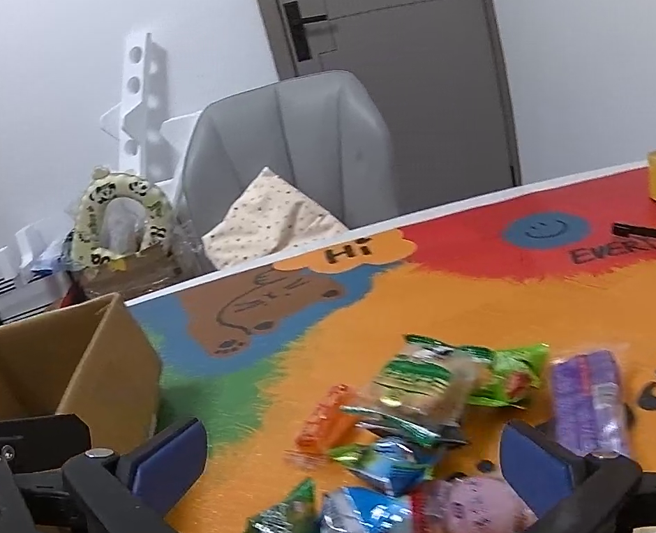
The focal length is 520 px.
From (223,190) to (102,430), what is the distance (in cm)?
92.0

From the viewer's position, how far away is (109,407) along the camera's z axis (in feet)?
1.027

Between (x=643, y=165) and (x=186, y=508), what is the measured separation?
70.4 centimetres

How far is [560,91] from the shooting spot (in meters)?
1.543

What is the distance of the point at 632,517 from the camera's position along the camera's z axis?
74mm

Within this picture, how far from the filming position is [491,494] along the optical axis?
9.21 inches

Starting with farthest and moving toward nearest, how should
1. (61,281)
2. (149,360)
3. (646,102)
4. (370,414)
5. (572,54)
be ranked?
(61,281), (572,54), (646,102), (149,360), (370,414)

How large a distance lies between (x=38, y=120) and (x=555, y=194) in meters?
2.031

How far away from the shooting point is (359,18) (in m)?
1.862

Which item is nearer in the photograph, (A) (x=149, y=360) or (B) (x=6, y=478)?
(B) (x=6, y=478)

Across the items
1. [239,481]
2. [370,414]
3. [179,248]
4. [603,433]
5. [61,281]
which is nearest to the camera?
[603,433]

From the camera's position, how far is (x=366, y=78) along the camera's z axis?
196.3 centimetres

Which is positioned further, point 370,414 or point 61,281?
point 61,281

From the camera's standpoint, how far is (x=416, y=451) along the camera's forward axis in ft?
0.894

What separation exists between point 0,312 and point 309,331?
92.37 inches

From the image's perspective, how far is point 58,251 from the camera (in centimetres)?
196.7

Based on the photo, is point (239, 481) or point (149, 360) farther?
point (149, 360)

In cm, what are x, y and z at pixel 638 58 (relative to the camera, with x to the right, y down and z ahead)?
(75.6, -52.8, 105.2)

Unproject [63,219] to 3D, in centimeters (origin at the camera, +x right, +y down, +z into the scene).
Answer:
(-114.8, -21.8, 205.8)

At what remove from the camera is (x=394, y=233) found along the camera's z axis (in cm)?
62.2

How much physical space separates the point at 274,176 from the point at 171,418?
82.2 cm

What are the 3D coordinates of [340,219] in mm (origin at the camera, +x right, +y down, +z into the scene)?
(29, -108, 1197)

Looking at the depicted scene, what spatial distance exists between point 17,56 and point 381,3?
1.495 m
